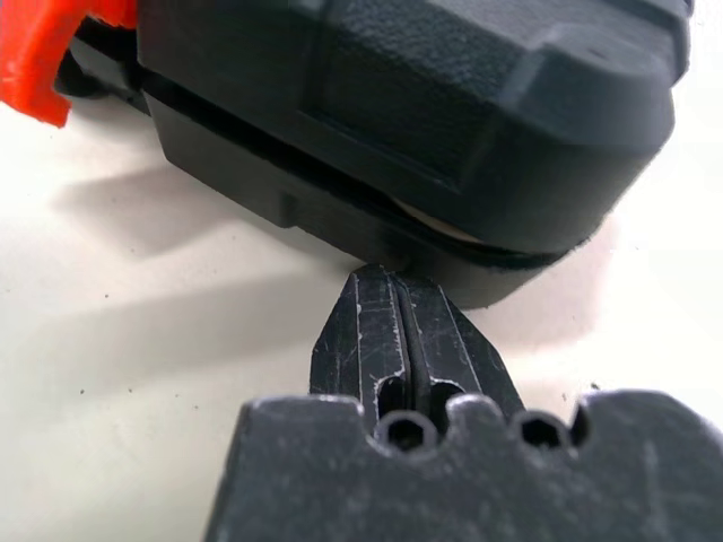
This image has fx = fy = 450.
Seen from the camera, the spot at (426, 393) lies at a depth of 0.061 m.
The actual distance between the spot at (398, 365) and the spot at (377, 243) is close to 0.038 m.
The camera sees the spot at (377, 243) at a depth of 0.095 m.
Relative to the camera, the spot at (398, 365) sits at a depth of 0.062 m.
